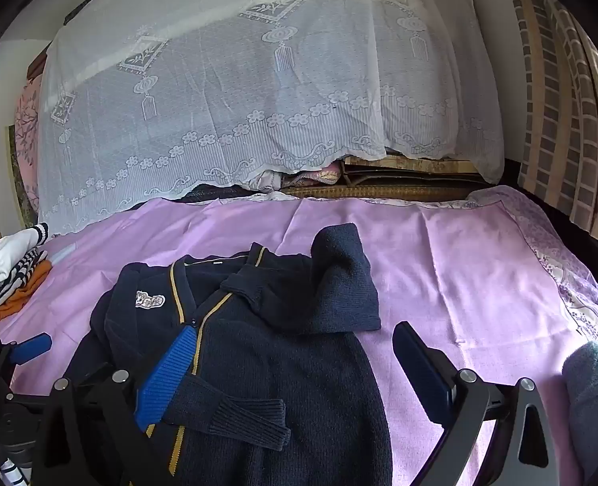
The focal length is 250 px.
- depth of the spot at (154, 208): 63.2 centimetres.
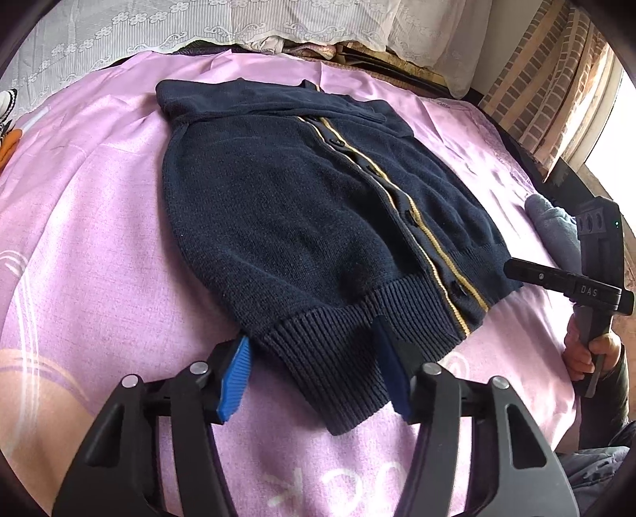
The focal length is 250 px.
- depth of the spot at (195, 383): 6.5 centimetres.
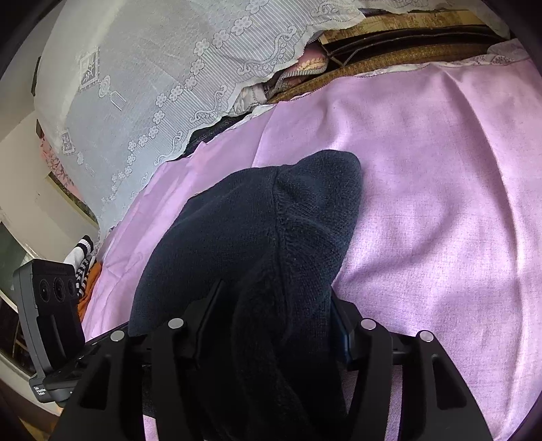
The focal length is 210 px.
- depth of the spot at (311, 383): 7.8 centimetres.
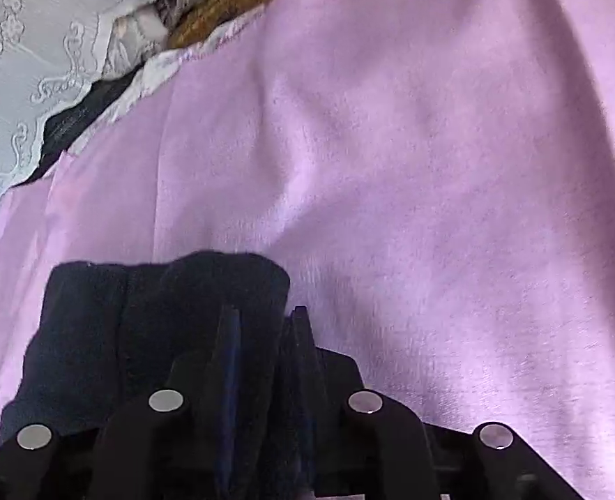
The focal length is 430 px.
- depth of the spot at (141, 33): 42.6 centimetres.
